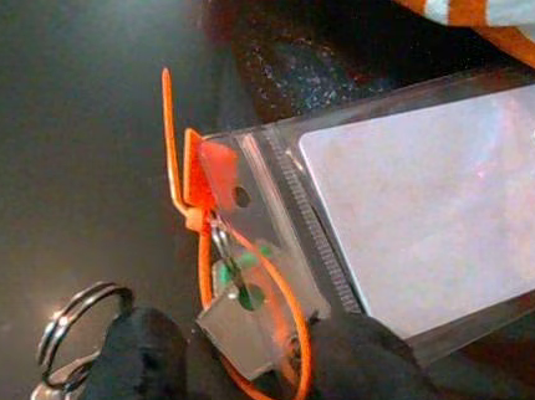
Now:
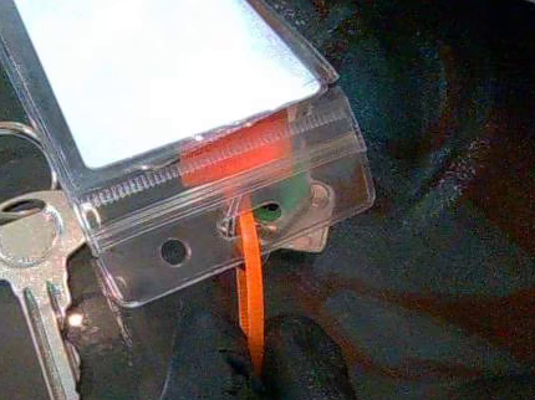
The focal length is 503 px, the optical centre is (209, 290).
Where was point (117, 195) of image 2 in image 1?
moved
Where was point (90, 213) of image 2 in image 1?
moved
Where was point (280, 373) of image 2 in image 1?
on the gripper
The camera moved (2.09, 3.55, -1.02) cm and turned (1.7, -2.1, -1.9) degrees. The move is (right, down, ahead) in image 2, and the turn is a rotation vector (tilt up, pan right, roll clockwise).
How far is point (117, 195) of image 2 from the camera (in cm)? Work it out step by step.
In image 1: it moved, so can't triangulate
Depth ~ 10.2 cm
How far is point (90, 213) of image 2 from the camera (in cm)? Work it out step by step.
In image 1: it moved, so can't triangulate
Depth ~ 10.1 cm
